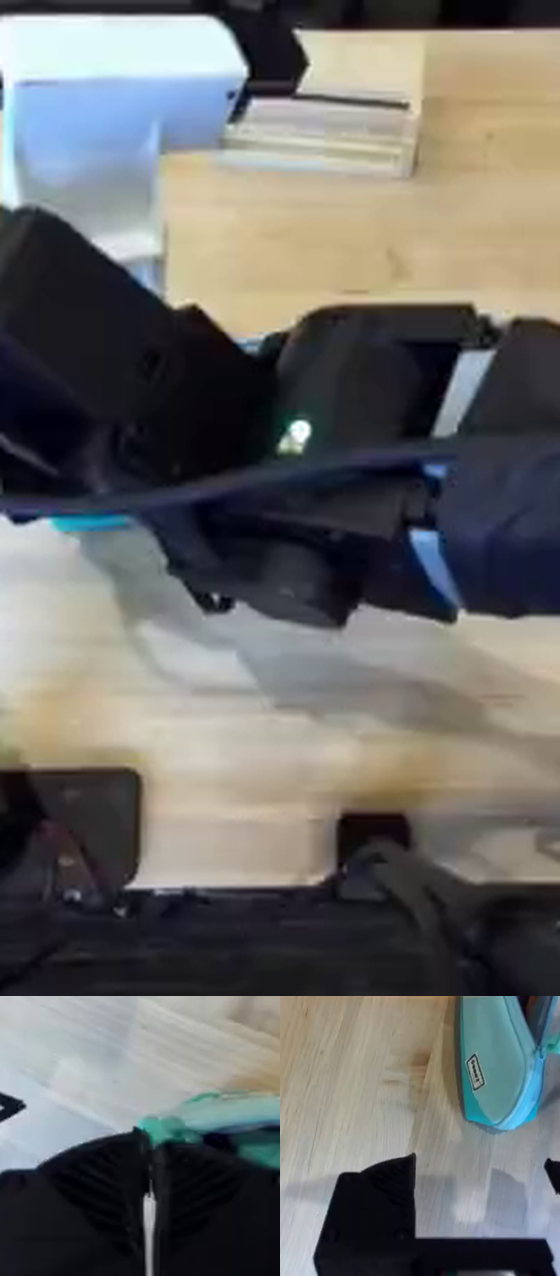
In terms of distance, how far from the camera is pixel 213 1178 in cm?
14.9

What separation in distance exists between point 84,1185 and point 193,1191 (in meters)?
0.029

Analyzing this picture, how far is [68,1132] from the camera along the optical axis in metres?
0.374

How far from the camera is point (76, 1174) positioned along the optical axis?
0.153 metres

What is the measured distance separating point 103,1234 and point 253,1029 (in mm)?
241

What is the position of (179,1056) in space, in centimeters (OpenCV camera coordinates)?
(2.6, -5.1, 35.4)

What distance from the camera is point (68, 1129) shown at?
0.375m

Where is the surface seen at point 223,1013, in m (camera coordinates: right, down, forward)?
(0.054, -0.079, 0.348)

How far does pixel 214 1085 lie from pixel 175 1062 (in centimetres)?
3.1

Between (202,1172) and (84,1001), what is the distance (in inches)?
10.29

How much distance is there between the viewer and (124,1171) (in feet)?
0.518

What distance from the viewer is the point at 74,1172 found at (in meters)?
0.154

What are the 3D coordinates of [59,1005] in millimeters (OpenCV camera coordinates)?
(-58, -94, 392)

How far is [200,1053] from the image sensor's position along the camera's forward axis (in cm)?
35.0

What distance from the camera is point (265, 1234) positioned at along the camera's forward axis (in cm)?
12.8

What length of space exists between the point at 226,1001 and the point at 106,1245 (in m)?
0.256

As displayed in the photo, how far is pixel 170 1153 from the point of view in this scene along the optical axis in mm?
163
